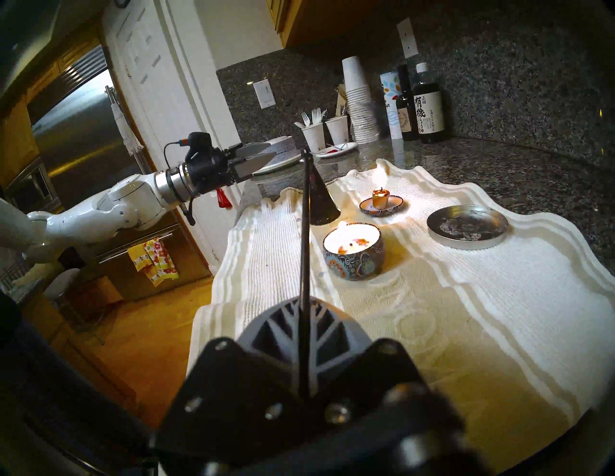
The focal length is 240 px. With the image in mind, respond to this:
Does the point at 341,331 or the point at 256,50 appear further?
the point at 256,50

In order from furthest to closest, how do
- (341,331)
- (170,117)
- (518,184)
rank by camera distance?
(170,117) → (518,184) → (341,331)

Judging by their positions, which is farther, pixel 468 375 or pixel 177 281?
pixel 177 281

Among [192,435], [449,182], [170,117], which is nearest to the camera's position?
[192,435]

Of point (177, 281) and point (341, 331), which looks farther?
point (177, 281)

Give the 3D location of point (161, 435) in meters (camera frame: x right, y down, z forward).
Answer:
(-0.032, 0.045, 0.043)

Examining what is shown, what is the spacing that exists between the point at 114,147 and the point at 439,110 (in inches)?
81.79

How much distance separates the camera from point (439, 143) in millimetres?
578

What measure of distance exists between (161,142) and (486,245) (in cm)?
180.4

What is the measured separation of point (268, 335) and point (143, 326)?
2146 mm

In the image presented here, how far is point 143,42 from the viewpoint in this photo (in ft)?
3.370

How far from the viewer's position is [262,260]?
31.0 centimetres

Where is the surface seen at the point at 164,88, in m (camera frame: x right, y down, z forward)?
(-0.767, -0.815, 1.143)

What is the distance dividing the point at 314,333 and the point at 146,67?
1.728 metres

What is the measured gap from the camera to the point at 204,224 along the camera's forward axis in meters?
1.738

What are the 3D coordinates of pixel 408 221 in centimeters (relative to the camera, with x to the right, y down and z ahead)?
(12.9, -1.8, 28.2)

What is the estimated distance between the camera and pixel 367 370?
6.5 cm

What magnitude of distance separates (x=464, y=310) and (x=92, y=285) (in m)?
2.818

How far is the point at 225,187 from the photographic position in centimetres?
128.9

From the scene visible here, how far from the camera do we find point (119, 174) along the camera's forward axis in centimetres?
164.4

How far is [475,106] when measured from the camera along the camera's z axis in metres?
0.479

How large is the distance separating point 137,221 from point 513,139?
2.593 ft

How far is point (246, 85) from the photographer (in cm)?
94.9
